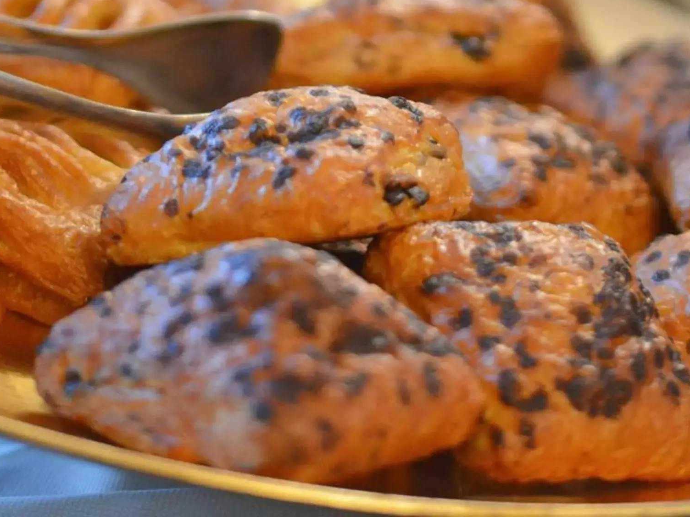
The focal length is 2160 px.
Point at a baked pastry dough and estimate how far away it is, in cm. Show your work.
Position in the image: (259, 367)
Edge pixels: (44, 347), (478, 388)
Size in the image = sqrt((478 - 44)**2 + (388 - 347)**2) = 436 px
Physical size ~ 9.3 cm
Distance = focal length * physical size / size in the image = 2160 * 9.3 / 436 = 46.1 cm
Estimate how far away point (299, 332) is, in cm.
45.6
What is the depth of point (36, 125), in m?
0.522
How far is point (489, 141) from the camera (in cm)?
53.9
